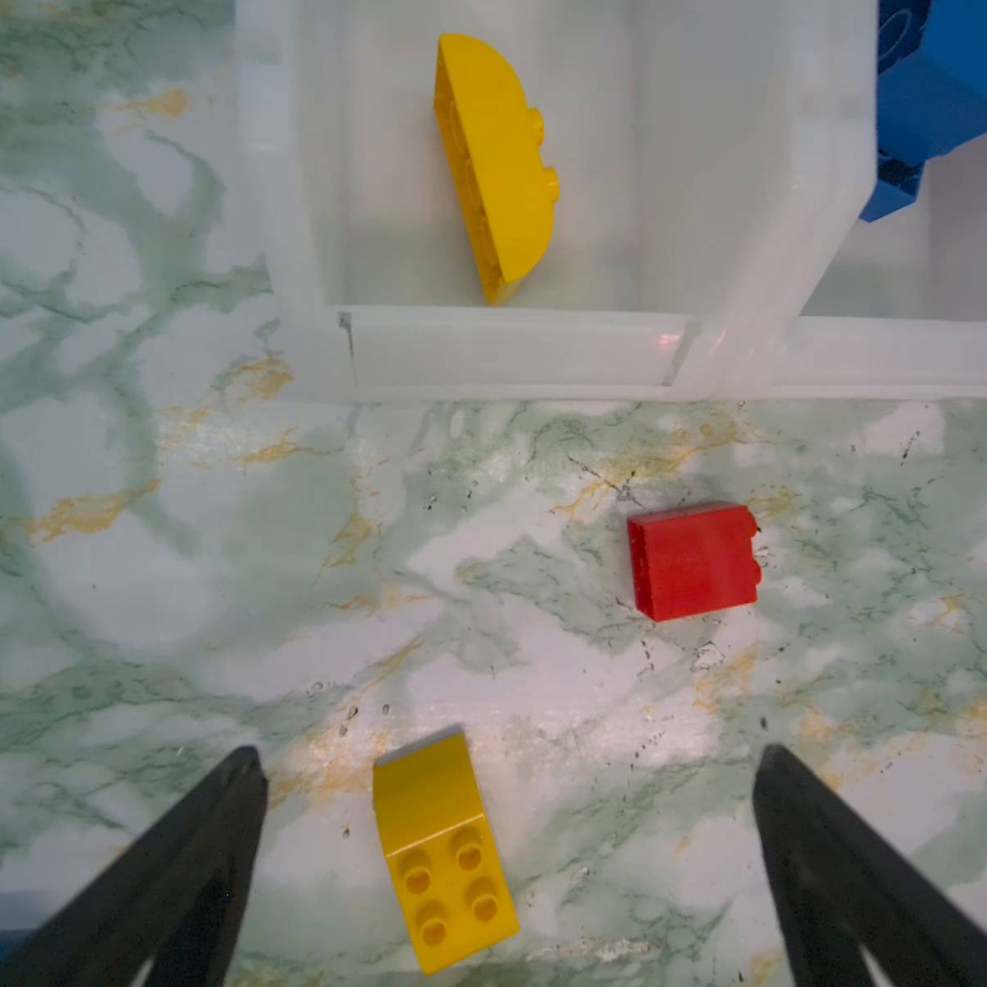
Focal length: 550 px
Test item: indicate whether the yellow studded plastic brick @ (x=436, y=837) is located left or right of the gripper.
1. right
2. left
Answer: 2
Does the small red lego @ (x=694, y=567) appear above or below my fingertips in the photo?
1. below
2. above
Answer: 2
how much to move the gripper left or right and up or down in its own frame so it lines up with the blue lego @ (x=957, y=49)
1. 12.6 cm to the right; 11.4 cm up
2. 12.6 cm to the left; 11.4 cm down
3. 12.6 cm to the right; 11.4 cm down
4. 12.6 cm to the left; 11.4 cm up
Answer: 1
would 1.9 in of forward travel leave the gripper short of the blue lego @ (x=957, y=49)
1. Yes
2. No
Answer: 1
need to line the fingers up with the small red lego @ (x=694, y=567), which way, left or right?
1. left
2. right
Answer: 2
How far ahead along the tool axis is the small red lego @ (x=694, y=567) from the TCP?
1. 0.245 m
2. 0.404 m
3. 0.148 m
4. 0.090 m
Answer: 4
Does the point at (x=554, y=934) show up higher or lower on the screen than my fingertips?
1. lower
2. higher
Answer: 1
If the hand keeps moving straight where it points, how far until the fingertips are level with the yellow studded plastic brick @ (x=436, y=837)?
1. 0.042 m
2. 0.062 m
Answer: 1
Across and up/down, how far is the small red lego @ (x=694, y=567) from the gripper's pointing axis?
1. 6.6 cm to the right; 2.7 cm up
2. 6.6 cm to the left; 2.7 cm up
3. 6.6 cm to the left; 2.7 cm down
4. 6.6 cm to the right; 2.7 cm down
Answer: 4
